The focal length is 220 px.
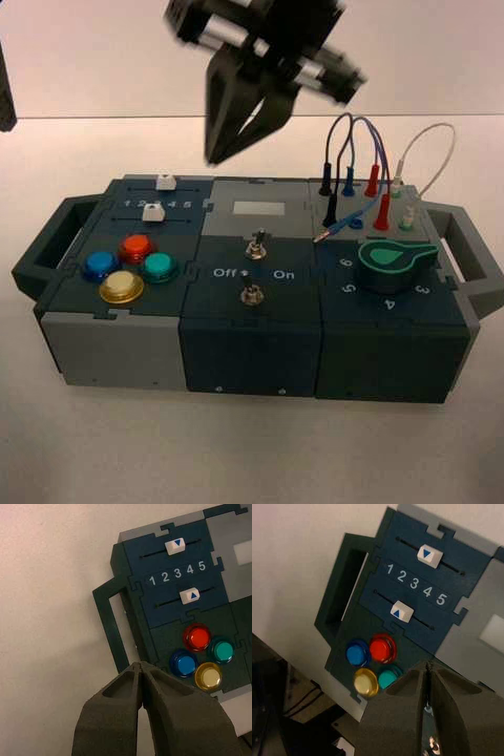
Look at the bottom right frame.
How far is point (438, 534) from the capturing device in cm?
18.6

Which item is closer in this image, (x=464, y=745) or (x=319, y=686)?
(x=464, y=745)

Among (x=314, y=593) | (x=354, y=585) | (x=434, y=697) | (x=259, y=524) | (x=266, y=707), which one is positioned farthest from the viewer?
(x=259, y=524)

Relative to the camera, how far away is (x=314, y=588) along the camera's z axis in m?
0.41

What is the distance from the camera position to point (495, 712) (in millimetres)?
69

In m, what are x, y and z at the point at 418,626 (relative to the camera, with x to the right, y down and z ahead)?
(0.039, -0.004, 0.209)

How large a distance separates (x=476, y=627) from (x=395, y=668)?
92mm

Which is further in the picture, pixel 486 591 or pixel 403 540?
pixel 403 540

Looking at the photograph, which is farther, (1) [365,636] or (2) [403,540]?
(1) [365,636]

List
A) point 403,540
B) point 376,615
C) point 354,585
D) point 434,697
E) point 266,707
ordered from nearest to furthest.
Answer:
point 434,697, point 403,540, point 376,615, point 354,585, point 266,707

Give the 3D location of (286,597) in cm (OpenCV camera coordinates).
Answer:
(-16.8, -6.1, 45.1)

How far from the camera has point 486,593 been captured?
17.1cm

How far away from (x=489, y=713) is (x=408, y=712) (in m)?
0.03

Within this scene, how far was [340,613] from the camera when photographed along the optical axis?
286 millimetres

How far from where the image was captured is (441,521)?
0.18 m

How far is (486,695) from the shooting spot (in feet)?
0.26

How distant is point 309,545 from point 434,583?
10.96 inches

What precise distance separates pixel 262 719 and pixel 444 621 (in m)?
0.30

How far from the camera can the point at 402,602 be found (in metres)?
0.21

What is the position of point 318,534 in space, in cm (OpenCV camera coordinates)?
(-9.4, -15.6, 38.1)

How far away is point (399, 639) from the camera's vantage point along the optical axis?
8.80 inches

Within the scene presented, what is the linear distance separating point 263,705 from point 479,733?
33.0 cm

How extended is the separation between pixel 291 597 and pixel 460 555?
0.35 m
